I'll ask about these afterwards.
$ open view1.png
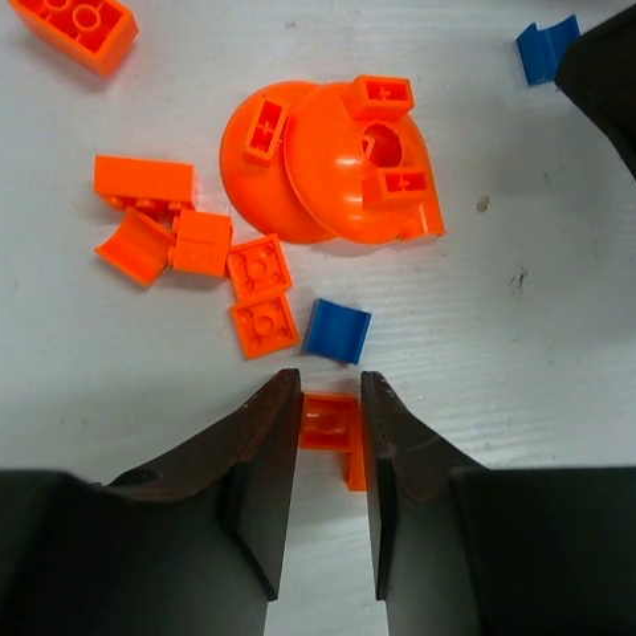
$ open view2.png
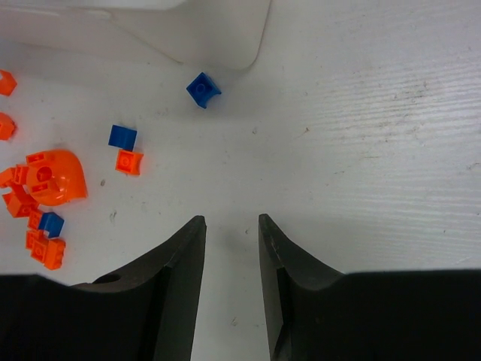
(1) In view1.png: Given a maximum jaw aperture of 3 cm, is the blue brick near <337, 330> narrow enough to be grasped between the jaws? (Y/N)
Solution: Y
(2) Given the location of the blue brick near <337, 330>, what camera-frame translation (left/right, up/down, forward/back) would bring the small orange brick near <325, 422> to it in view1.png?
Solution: Right 0.3 cm, then up 2.7 cm, then back 0.0 cm
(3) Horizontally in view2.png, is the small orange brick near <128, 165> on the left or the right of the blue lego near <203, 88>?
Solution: Left
